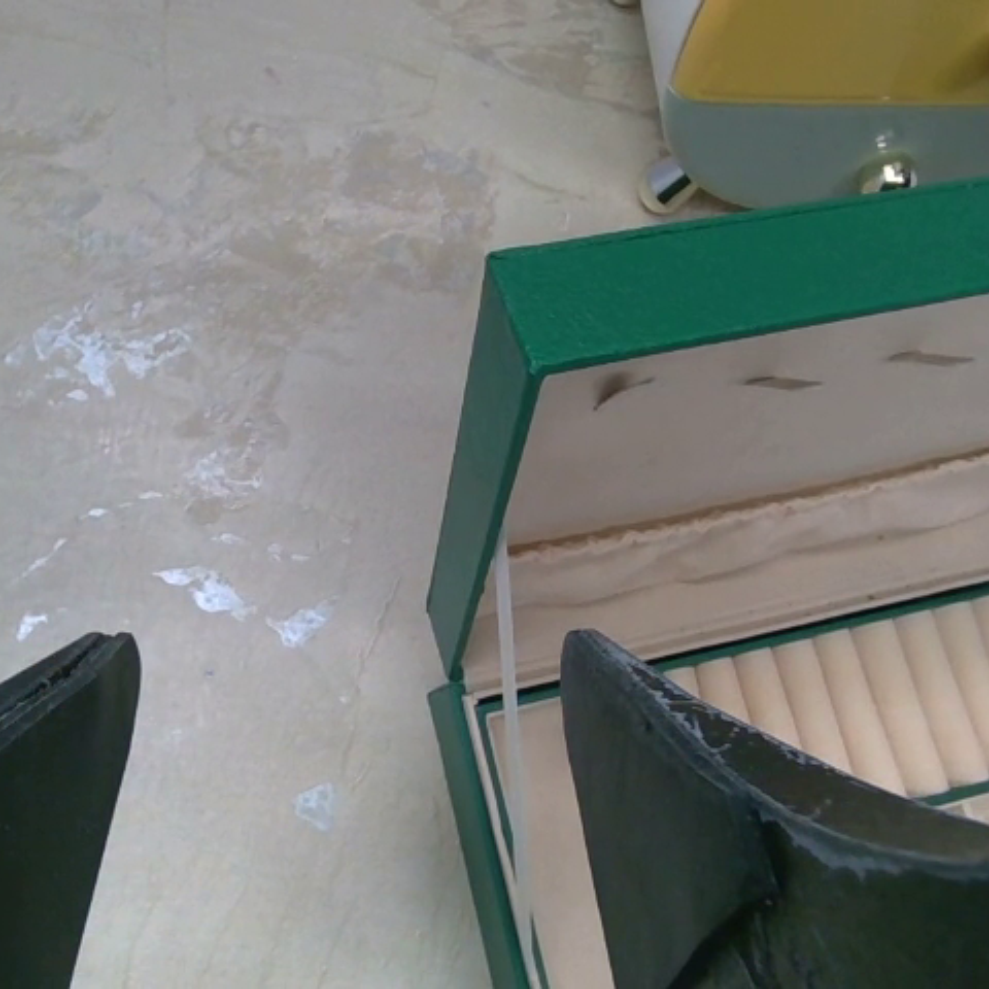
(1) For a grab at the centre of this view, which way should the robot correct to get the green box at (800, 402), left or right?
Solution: right
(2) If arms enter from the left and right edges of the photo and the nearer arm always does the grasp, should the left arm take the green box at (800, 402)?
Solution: no
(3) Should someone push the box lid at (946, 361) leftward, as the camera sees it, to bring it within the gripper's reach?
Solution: yes
